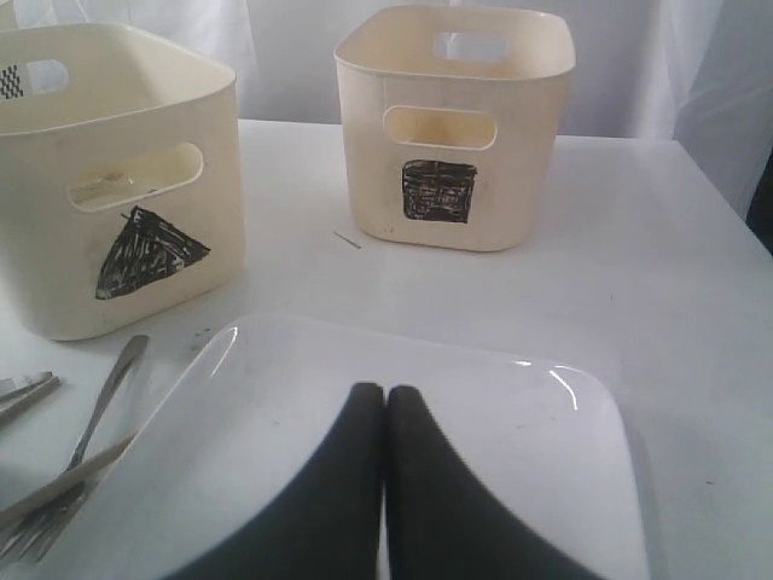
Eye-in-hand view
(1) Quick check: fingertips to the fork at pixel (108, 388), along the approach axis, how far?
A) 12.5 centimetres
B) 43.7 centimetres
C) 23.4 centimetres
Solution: C)
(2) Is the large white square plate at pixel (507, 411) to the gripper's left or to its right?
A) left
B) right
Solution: B)
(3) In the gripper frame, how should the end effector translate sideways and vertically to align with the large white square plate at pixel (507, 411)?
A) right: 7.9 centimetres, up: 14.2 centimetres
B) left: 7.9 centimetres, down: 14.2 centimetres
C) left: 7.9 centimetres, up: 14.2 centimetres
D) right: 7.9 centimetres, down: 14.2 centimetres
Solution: D)
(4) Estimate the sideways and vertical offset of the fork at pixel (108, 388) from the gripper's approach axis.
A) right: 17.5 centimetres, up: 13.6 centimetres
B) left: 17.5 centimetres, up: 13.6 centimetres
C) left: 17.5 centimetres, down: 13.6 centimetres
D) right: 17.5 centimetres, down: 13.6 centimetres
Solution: C)
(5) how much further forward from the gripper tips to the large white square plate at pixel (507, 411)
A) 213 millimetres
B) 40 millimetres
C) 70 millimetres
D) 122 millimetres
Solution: A)
